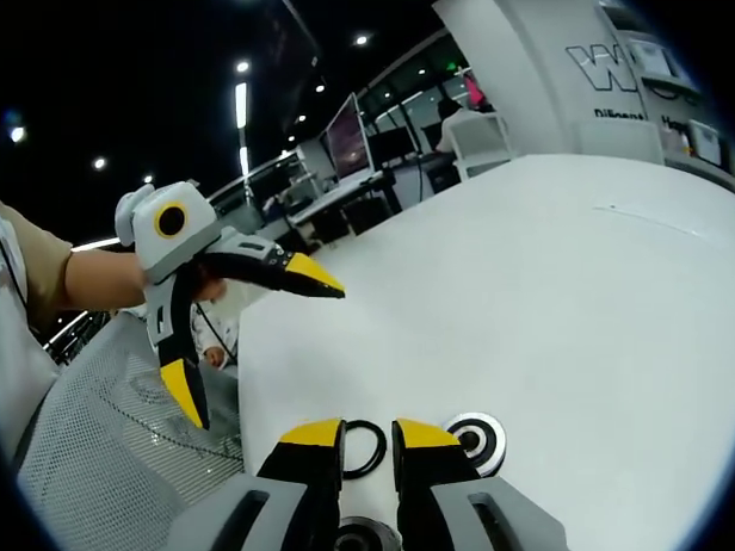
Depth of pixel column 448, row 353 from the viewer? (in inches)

7.5 inches

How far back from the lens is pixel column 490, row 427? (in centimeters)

10.6 centimeters

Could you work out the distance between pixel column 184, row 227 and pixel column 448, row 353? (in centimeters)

23.7 centimeters

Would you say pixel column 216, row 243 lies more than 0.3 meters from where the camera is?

no

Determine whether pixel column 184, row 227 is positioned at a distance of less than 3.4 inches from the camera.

no

